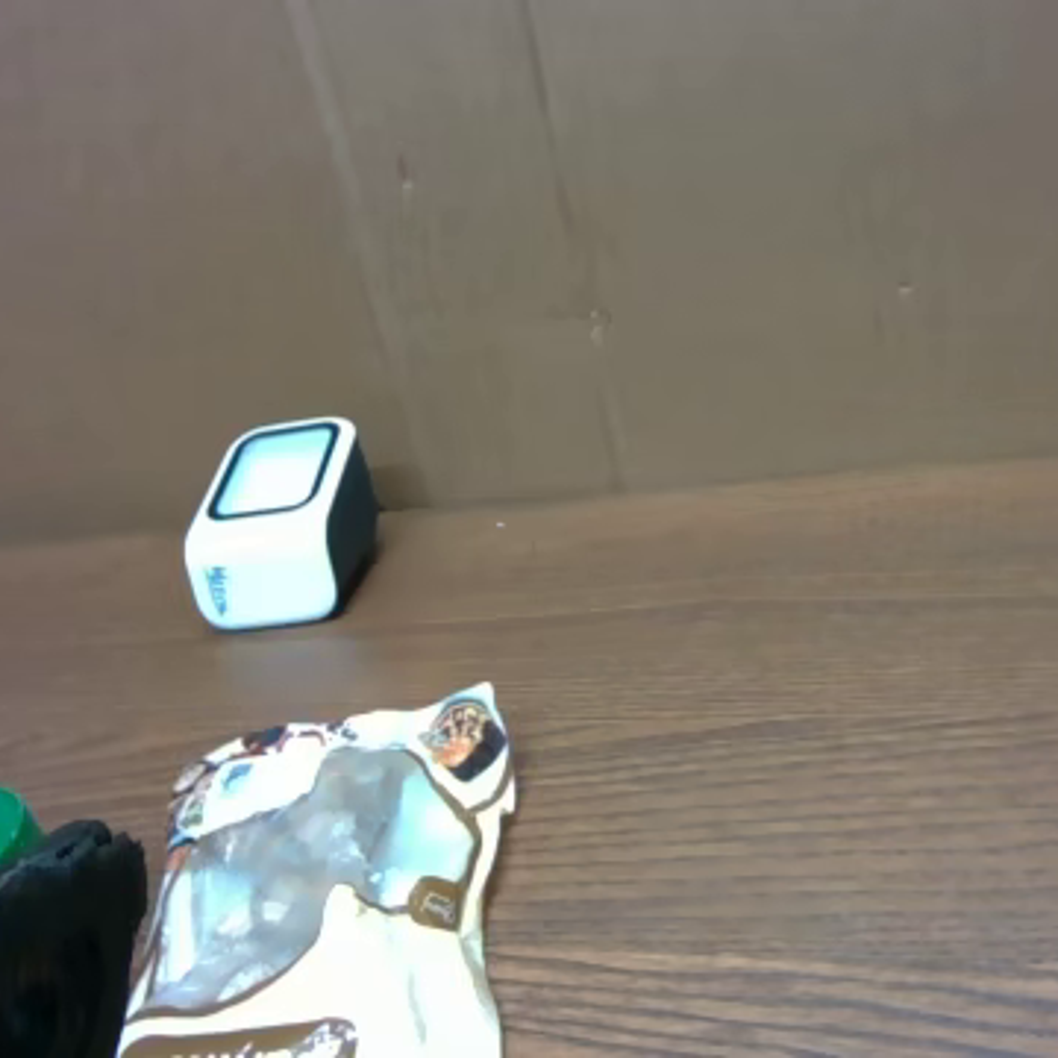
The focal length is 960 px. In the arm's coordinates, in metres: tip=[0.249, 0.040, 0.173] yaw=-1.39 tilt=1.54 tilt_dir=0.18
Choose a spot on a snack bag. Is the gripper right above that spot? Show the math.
Snack bag: at (333, 839)
Going straight down, the gripper lands: below the image
Error right in the image: about -0.138 m
Error up in the image: about 0.189 m
Image right, in the arm's axes = (cos(yaw), sin(yaw)) = (cos(-1.39), sin(-1.39)) = (0.180, -0.984)
Image up, in the arm's axes = (-sin(yaw), cos(yaw)) = (0.984, 0.180)
Move = error right * image right + error up * image up = -0.138 * (0.180, -0.984) + 0.189 * (0.984, 0.180) = (0.161, 0.170) m
Goal = tip + move = (0.249, 0.040) + (0.161, 0.170) = (0.410, 0.210) m
Length of the move = sqrt(0.161^2 + 0.170^2) = 0.234 m
Lined up (within 0.02 m)? 0.234 >= 0.02, so no
